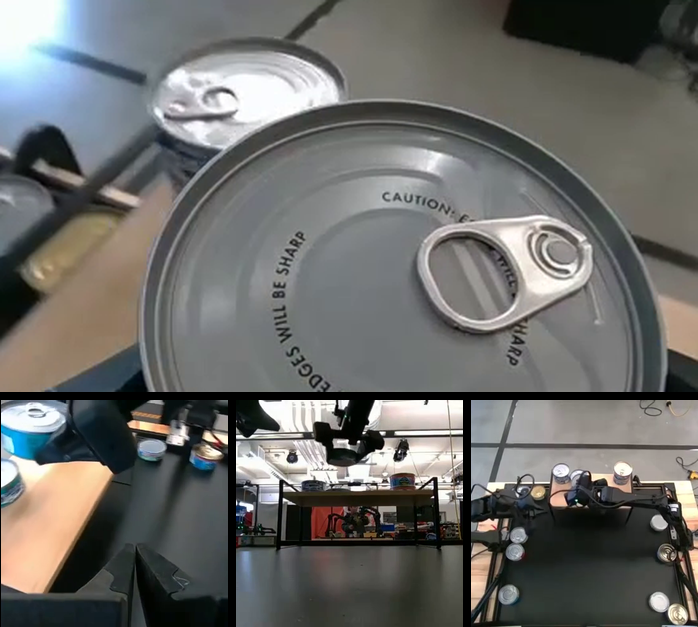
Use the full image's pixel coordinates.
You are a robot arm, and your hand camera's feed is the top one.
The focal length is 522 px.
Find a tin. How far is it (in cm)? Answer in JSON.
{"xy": [397, 324], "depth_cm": 8.5}
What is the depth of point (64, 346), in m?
0.22
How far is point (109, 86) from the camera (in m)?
2.04
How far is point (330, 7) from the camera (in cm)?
249.5
